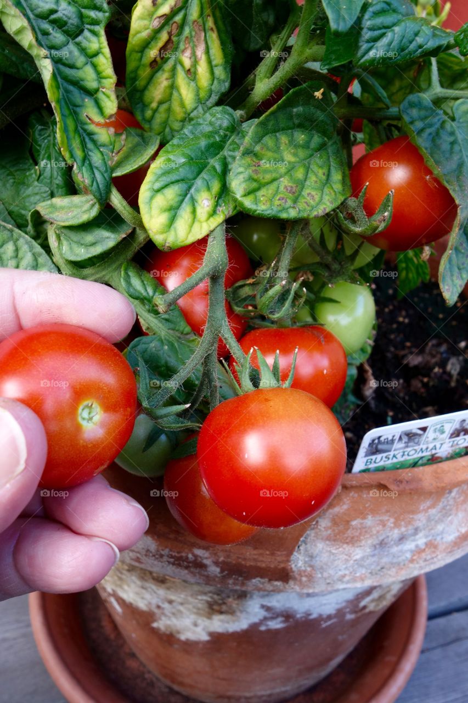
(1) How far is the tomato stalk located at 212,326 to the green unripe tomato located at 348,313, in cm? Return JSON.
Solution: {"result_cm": 9.0}
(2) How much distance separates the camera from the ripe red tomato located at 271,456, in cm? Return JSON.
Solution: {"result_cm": 24.9}
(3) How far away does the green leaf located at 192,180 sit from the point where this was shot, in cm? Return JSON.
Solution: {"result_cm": 27.2}
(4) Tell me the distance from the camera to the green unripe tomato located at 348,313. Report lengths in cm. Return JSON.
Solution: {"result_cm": 33.8}
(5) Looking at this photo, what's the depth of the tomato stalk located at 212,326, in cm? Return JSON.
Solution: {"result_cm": 26.3}
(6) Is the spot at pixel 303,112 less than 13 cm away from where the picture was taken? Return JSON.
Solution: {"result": false}
